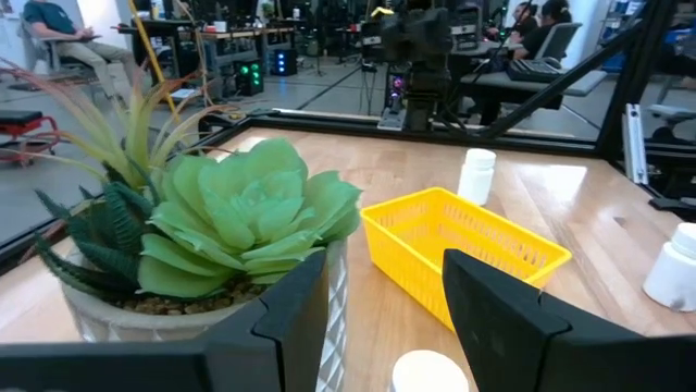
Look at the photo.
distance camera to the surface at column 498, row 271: 3.4 in
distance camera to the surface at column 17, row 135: 116.5 in
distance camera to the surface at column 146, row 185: 6.4 in
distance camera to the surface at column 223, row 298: 5.5 in
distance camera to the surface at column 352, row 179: 22.8 in
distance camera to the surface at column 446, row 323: 11.7 in
